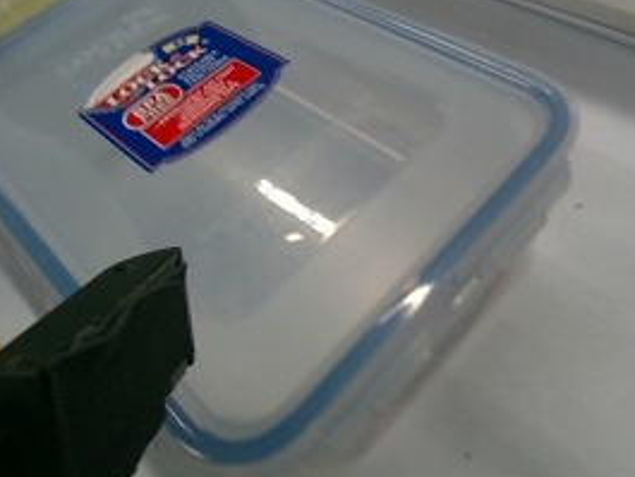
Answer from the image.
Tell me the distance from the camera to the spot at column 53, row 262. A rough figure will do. Around 0.14 meters.
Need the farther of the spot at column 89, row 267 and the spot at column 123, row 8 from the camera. The spot at column 123, row 8.
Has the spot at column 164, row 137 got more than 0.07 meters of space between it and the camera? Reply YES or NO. YES.
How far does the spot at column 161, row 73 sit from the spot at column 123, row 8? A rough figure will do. Around 0.04 meters.
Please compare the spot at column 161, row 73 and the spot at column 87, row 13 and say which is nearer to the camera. The spot at column 161, row 73.
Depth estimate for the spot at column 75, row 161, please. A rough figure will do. Around 0.15 meters.
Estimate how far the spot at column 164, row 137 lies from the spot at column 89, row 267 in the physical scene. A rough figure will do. Around 0.04 meters.
